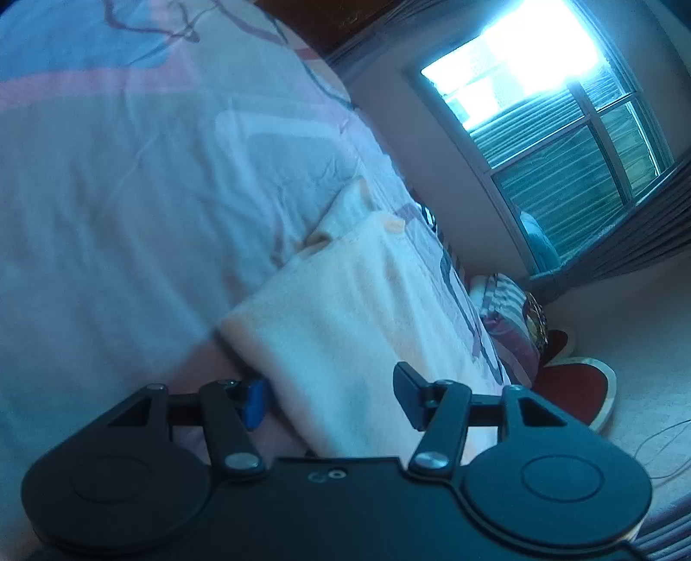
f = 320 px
Taking depth into account, what's the distance between the spot at (x=189, y=480) and the spot at (x=153, y=438) in inches?
approx. 0.7 in
Do you think the spot at (x=599, y=203) or the spot at (x=189, y=480) is closer to the camera?
the spot at (x=189, y=480)
Distance of the spot at (x=599, y=203) relative to the spot at (x=195, y=149) in inches?
approx. 95.2 in
